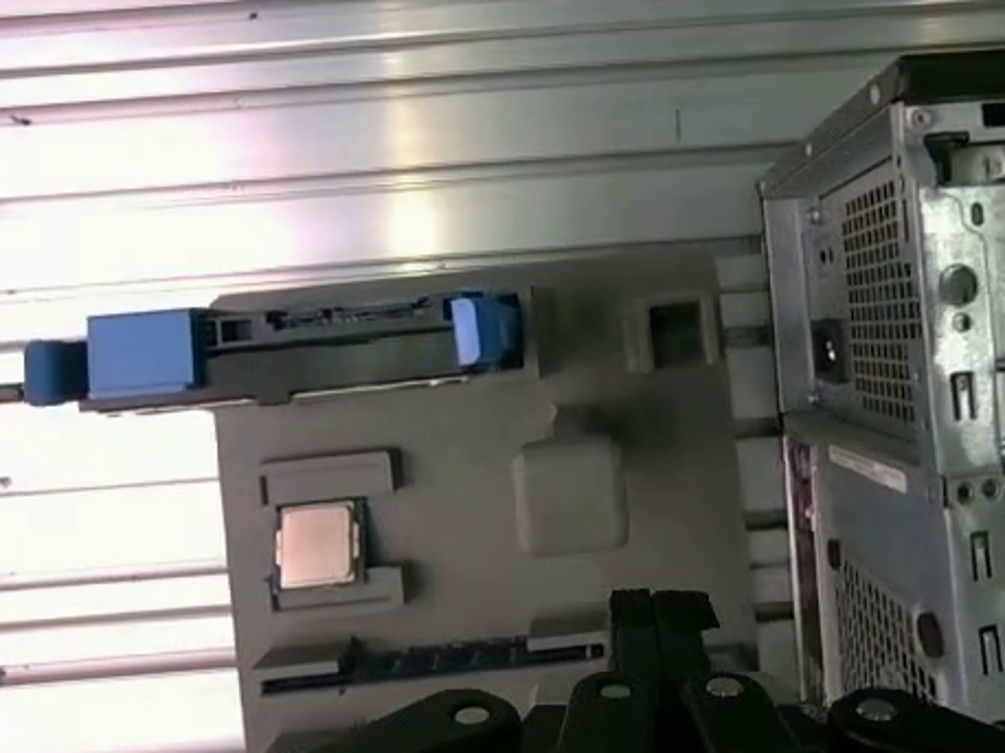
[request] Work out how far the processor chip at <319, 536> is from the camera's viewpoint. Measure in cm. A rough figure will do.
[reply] 36 centimeters
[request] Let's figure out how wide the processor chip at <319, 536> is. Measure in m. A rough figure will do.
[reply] 0.03 meters
